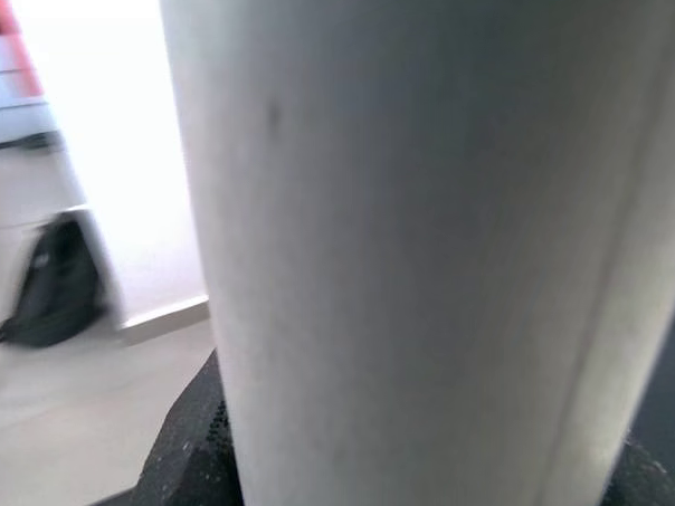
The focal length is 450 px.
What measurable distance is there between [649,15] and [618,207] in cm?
1.8

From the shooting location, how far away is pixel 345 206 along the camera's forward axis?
0.048 meters

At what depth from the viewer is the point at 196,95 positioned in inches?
2.02

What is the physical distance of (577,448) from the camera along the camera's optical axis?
60mm

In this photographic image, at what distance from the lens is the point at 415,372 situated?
0.053m

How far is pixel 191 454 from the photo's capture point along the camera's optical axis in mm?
63

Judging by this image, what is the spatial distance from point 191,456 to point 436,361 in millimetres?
36

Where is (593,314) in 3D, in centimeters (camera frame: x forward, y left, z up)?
(5.2, -2.9, -0.7)

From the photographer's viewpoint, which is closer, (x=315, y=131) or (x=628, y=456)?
(x=315, y=131)

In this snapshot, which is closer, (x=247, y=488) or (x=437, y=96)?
(x=437, y=96)

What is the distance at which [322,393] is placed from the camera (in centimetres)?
5.7

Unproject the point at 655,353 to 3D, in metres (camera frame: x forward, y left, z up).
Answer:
(0.062, -0.043, -0.014)

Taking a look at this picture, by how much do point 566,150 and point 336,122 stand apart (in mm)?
22

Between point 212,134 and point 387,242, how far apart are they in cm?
2.3

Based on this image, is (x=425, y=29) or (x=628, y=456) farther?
(x=628, y=456)

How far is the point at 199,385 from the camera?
73 millimetres

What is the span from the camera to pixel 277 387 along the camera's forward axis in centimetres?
5.9
